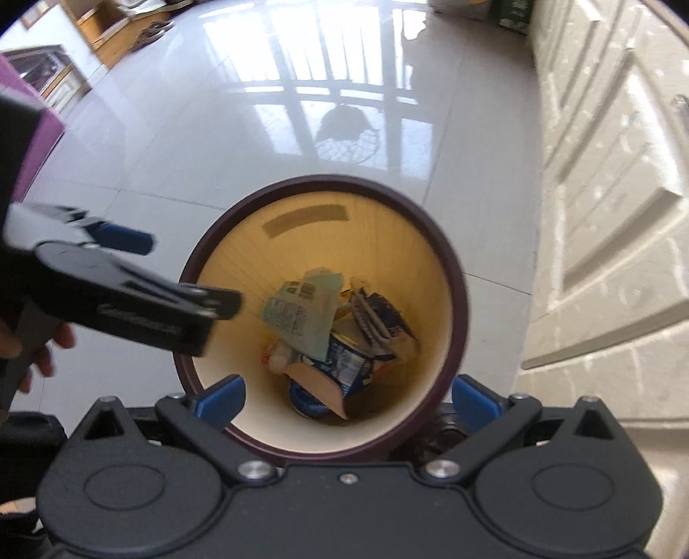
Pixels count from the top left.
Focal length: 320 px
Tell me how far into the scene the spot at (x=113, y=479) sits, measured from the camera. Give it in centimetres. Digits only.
4.2
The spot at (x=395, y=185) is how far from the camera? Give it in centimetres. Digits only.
57.0
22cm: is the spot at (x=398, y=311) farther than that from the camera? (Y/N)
Y
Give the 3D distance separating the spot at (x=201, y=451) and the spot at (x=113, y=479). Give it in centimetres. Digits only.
2.3
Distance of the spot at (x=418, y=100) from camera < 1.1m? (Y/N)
Y
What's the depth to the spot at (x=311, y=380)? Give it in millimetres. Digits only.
357
